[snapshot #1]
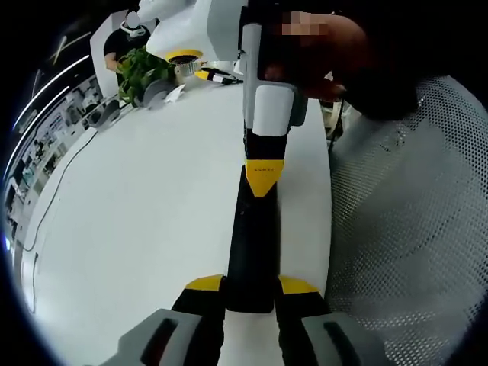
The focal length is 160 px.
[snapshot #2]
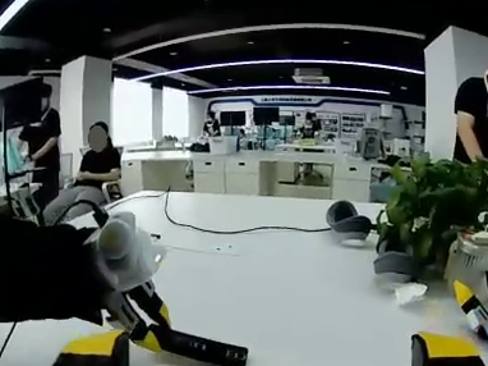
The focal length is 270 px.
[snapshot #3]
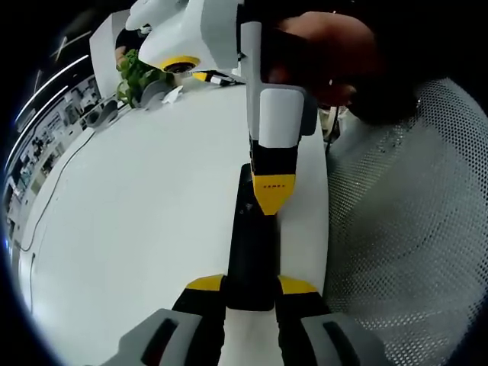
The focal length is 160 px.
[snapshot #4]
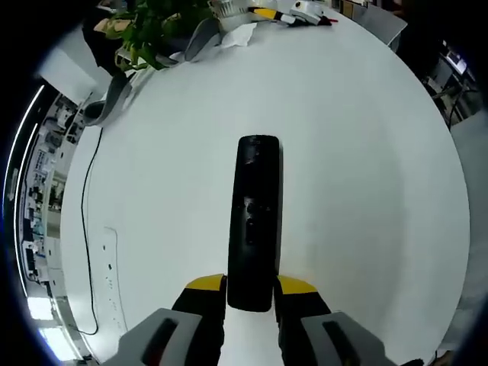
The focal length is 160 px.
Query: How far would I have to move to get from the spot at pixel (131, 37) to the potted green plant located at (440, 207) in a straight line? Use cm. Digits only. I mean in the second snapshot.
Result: 349.2
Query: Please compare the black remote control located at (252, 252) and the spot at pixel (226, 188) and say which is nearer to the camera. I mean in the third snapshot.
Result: black remote control located at (252, 252)
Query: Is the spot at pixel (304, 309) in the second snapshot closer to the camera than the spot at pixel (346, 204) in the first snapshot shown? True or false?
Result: False
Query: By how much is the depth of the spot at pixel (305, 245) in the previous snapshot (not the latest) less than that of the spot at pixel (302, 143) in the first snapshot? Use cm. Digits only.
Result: 8.5
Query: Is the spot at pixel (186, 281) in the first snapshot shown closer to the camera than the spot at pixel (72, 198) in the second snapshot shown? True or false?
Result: True
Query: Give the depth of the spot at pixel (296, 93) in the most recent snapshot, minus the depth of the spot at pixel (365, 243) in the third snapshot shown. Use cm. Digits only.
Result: 5.5
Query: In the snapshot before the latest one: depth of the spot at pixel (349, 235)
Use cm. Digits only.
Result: 12.3
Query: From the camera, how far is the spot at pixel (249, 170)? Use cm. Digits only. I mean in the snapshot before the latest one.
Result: 18.0
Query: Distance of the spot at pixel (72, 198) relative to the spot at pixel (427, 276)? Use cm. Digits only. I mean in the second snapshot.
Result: 232.9
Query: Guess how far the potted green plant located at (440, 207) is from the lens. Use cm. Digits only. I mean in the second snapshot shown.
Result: 45.2
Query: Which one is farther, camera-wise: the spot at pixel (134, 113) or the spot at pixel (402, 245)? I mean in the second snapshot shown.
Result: spot at pixel (134, 113)
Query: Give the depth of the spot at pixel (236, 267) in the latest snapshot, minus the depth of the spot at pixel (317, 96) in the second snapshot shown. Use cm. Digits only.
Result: -448.8
